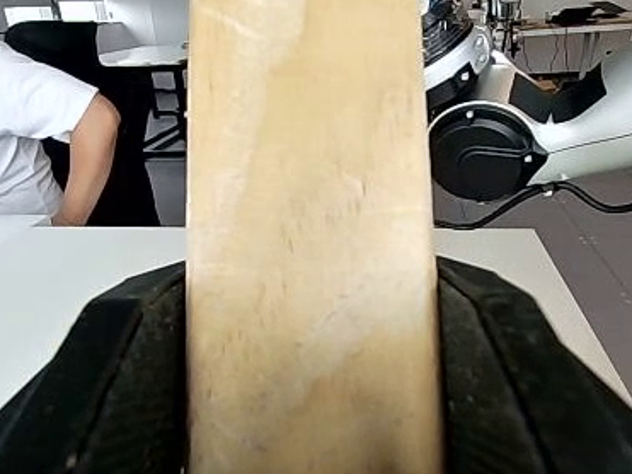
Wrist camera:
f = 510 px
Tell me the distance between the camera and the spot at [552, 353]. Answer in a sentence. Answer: The spot at [552, 353] lies at roughly 6.2 cm from the camera.
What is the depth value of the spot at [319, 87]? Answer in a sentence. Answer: Looking through the camera, the spot at [319, 87] is about 8.3 cm away.
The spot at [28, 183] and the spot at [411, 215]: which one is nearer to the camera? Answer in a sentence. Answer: From the camera's viewpoint, the closer of the spot at [28, 183] and the spot at [411, 215] is the spot at [411, 215].
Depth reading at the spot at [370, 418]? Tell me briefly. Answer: The scene depth at the spot at [370, 418] is 7.5 cm.
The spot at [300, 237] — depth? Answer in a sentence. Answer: From the viewpoint of this photo, the spot at [300, 237] is 7.9 cm away.
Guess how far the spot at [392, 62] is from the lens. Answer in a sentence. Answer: The range from the camera to the spot at [392, 62] is 8.5 cm.
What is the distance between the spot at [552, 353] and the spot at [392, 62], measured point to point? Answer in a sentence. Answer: The Euclidean distance from the spot at [552, 353] to the spot at [392, 62] measures 5.0 cm.
